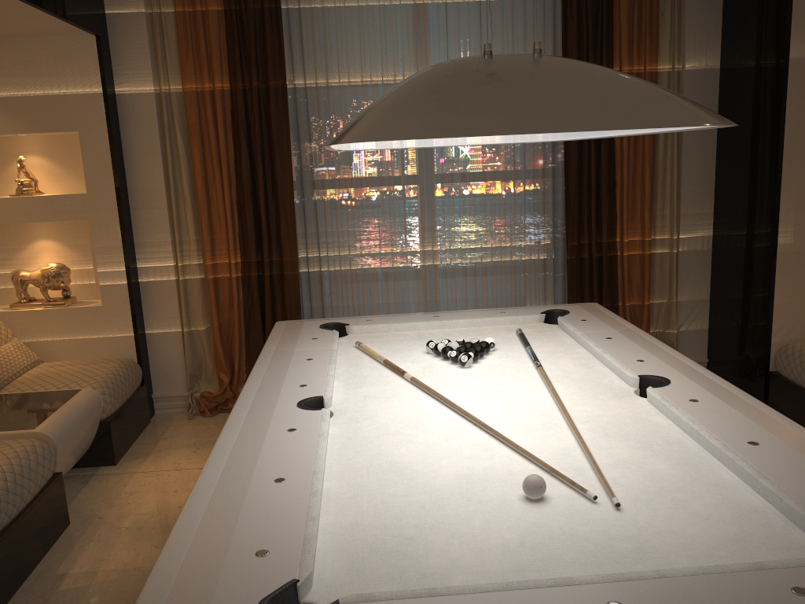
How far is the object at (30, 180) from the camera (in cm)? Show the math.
Opposite edges: (22, 155), (22, 195)
Real span ~ 24.0 cm
Span in pixels = 195 - 155 = 40 px
Focal length ~ 700 px
Depth = focal length * real span / span in pixels = 700 * 24.0 / 40 = 420.0 cm
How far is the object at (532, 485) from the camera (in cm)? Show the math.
Opposite edges: (534, 473), (534, 499)
Real span ~ 6.2 cm
Span in pixels = 499 - 473 = 26 px
Depth = focal length * real span / span in pixels = 700 * 6.2 / 26 = 166.9 cm
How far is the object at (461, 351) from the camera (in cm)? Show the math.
Opposite edges: (426, 348), (495, 346)
Real span ~ 28.0 cm
Span in pixels = sqrt((495 - 426)**2 + (348 - 346)**2) = 69 px
Depth = focal length * real span / span in pixels = 700 * 28.0 / 69 = 284.1 cm
